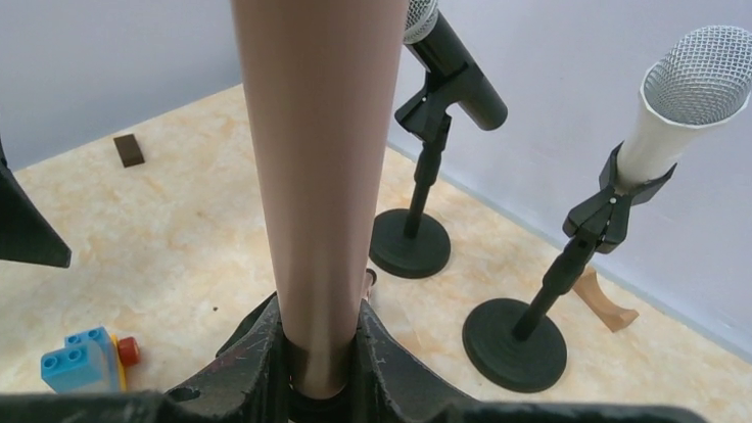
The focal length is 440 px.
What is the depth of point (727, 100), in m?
0.22
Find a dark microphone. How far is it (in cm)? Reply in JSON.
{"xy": [432, 42], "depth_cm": 34.6}
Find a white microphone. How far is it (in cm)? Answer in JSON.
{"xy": [694, 90], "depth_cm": 22.7}
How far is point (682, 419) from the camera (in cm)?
3.3
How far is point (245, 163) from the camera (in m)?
0.66
